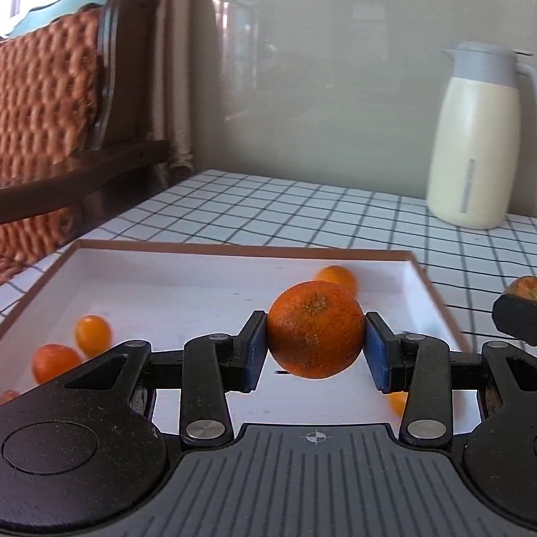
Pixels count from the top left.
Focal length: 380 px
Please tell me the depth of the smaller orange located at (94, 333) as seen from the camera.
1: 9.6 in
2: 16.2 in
1
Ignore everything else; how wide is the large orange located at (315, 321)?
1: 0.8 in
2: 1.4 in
2
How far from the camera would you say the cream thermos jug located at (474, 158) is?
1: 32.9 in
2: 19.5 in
2
